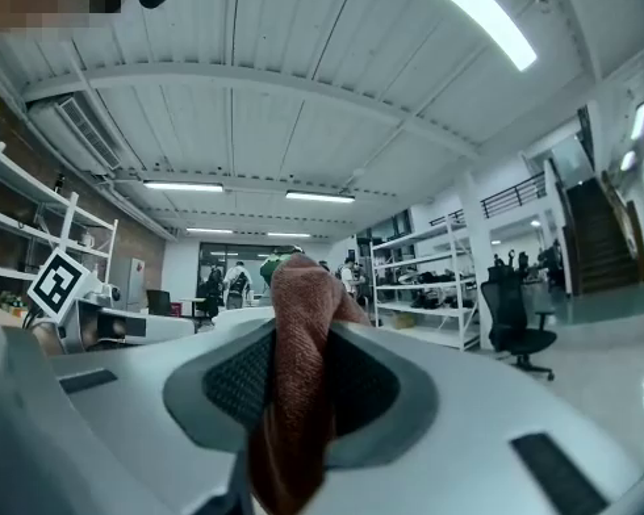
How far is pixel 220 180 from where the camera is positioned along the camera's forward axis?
2.861m

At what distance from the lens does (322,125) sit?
6.544 feet

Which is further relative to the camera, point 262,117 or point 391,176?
point 391,176

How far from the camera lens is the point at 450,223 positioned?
253.5 cm

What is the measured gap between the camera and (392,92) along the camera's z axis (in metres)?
1.532

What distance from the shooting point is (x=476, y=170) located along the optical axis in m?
2.634

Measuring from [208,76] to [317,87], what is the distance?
37.84 inches

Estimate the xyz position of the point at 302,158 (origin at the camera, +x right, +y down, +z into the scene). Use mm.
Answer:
(-264, -1445, 2643)

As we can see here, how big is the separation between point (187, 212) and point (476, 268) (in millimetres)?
6072

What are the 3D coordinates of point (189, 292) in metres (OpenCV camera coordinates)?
(-3.555, 1.065, 4.776)

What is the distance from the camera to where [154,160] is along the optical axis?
218.9 cm

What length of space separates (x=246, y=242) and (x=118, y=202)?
3.206m

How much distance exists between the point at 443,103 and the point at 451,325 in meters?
3.451

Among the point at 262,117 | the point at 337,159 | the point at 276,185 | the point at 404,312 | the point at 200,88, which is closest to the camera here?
the point at 200,88

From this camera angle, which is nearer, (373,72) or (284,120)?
(373,72)

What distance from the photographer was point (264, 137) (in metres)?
2.112

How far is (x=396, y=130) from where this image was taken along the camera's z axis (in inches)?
82.62
